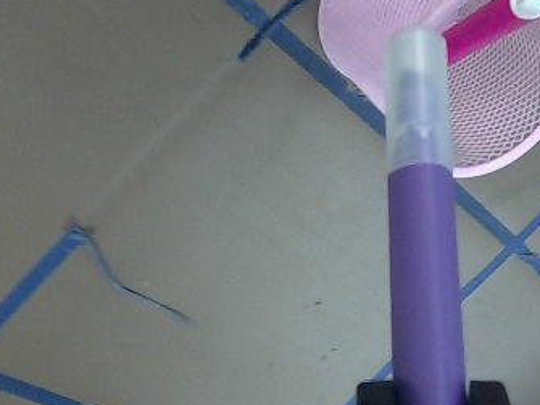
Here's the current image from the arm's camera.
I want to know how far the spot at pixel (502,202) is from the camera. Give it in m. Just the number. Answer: 0.481
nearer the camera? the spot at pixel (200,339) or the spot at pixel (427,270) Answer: spot at pixel (427,270)
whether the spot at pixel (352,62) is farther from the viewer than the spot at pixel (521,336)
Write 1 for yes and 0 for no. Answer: 0
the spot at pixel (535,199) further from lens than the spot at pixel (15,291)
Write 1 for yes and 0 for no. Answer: 1
